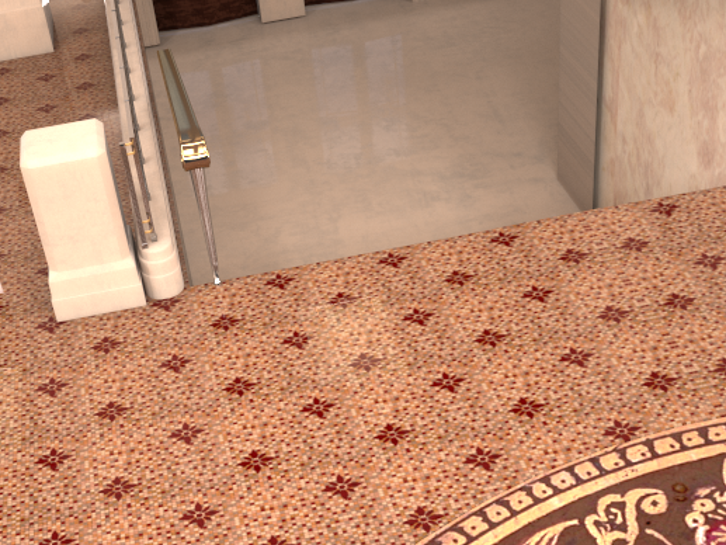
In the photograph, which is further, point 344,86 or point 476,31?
point 476,31

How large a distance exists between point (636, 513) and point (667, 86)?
6.36 m

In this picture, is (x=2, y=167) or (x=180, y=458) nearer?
(x=180, y=458)

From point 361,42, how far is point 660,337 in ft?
39.8

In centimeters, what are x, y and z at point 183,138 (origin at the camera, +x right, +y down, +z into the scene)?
(-82, -60, 578)

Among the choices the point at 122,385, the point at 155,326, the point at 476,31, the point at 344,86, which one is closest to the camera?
the point at 122,385

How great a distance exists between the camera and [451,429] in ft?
16.5

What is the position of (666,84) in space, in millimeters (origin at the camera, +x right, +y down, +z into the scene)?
(2385, -1440, 10302)

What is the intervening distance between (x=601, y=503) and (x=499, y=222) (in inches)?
321

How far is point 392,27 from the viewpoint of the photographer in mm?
17406

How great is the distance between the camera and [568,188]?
1295 cm

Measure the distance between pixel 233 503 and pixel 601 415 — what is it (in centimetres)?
153

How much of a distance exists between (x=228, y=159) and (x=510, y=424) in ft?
32.3

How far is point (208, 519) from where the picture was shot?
4678 millimetres

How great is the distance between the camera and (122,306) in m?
6.06

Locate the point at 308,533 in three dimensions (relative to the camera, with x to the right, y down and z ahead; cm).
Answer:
(-20, 97, 456)

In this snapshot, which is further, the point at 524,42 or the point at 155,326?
the point at 524,42

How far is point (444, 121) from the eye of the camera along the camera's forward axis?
48.4ft

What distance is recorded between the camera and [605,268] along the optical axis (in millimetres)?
5978

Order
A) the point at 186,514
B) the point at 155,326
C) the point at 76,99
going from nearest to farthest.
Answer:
the point at 186,514 < the point at 155,326 < the point at 76,99

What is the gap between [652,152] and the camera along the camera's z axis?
10.8 m

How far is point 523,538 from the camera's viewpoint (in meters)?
4.45

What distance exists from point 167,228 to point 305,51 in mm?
11122
